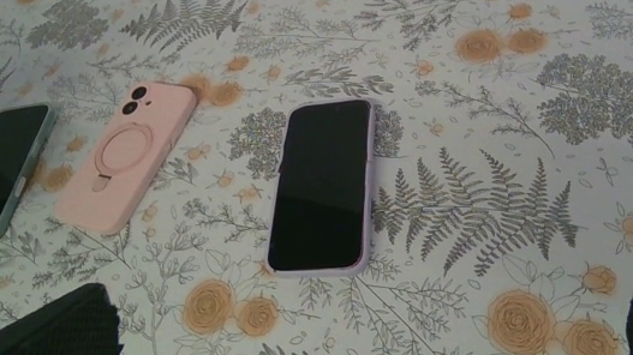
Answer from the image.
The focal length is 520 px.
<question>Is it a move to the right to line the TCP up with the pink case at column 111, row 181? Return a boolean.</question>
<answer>False</answer>
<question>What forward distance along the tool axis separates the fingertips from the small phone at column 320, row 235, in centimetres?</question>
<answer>The small phone at column 320, row 235 is 22.8 cm ahead.</answer>
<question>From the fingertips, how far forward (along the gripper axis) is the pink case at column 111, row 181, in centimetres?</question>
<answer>30.5 cm along the approach axis.</answer>
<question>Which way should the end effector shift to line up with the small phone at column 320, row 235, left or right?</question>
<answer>The answer is left.</answer>
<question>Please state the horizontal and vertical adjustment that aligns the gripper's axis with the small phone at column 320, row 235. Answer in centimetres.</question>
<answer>Move the gripper 4.1 cm to the left and 15.3 cm down.</answer>
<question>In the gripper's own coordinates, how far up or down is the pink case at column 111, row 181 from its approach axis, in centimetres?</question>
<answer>The up/down move of the end effector in its own frame that lines it up with the pink case at column 111, row 181 is 15.8 cm down.</answer>
